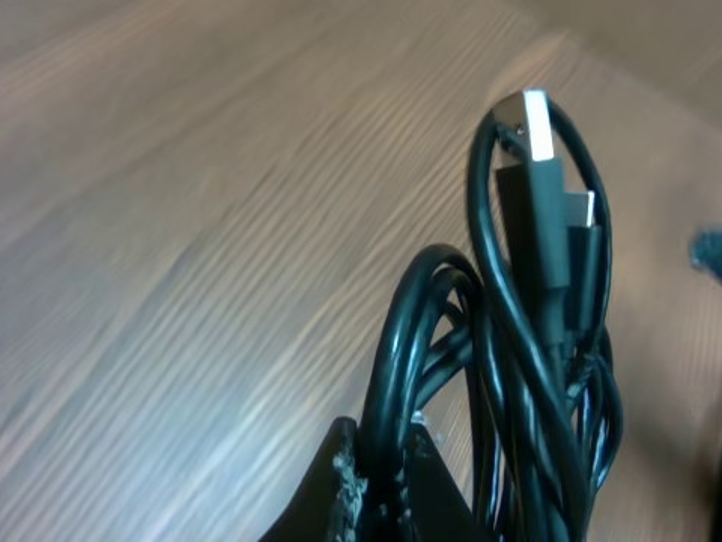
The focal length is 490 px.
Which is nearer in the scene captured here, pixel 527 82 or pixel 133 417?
pixel 133 417

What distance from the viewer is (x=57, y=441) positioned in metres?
0.33

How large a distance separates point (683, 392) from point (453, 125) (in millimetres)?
362

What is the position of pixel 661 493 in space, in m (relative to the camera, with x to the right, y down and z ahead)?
(0.250, 0.185, 0.389)

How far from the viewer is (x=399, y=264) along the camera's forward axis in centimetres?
44.7

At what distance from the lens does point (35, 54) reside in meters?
0.48

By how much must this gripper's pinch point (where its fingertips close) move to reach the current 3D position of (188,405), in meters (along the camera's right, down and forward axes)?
(-0.126, 0.061, 0.257)

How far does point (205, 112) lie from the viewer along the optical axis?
487 mm

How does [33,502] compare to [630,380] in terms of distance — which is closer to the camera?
[33,502]

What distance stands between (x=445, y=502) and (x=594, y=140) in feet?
2.09

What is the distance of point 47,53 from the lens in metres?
0.48

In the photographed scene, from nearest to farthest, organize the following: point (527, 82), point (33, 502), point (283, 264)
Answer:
point (33, 502), point (283, 264), point (527, 82)

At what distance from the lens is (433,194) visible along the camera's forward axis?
49.7cm

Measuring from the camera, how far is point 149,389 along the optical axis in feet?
1.16

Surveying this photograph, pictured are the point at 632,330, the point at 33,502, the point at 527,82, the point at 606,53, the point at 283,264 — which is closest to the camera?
the point at 33,502

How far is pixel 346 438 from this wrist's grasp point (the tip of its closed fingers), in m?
0.01

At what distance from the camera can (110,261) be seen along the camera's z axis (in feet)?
1.29

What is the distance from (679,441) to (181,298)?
44.3 centimetres

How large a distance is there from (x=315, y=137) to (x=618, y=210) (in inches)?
13.87

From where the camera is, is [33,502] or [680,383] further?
[680,383]

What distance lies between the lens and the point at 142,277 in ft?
1.28

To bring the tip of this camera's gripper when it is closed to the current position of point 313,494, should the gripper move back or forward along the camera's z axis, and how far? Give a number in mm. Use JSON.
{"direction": "back", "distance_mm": 30}

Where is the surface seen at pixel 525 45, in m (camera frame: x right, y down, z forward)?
(0.232, -0.316, 0.671)

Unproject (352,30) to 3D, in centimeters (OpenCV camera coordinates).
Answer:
(-0.9, -29.5, 60.1)

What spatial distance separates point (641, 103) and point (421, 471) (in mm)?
756

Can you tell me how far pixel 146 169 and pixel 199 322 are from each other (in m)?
0.16

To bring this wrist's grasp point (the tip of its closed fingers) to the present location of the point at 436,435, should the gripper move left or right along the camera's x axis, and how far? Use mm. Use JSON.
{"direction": "right", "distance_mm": 55}
